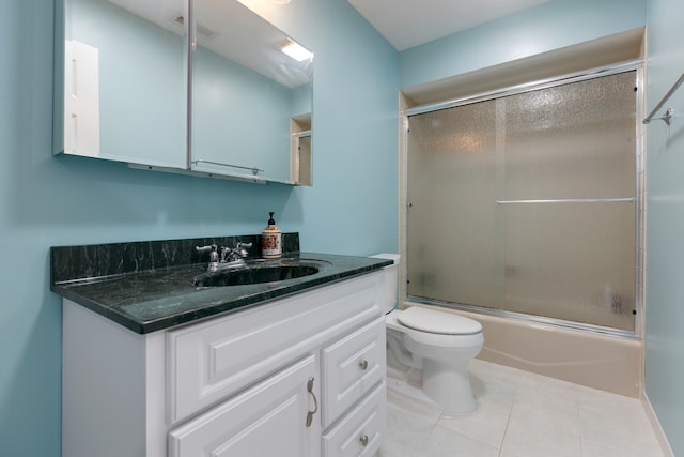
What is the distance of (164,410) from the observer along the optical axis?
581 mm

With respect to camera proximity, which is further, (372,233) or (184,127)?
(372,233)

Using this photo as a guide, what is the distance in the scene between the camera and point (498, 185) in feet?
7.62

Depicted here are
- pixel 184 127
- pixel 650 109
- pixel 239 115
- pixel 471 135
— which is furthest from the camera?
pixel 471 135

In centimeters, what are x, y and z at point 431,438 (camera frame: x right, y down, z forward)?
(41, 96, 142)

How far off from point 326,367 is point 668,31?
198 centimetres

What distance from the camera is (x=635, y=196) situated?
6.03 ft

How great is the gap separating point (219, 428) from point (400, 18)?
238cm

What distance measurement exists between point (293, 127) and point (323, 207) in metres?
0.45

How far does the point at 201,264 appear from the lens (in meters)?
1.16

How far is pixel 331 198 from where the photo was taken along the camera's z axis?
180 cm

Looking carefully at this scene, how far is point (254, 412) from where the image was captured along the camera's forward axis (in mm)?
729

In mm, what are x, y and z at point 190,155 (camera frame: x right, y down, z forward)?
(-537, -258, 1100)

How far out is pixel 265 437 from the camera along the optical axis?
0.75m

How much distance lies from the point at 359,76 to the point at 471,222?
1.36m

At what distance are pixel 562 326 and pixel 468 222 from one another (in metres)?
0.92

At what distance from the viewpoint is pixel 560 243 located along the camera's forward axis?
2.12 meters

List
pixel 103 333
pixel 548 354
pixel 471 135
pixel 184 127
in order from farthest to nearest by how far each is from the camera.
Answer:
1. pixel 471 135
2. pixel 548 354
3. pixel 184 127
4. pixel 103 333

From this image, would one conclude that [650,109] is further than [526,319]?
No

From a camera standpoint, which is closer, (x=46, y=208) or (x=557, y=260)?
(x=46, y=208)

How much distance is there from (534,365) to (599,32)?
2.03 m

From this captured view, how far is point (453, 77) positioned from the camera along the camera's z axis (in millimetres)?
2240

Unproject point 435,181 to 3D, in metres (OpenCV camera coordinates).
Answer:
(0.77, -0.39, 2.56)
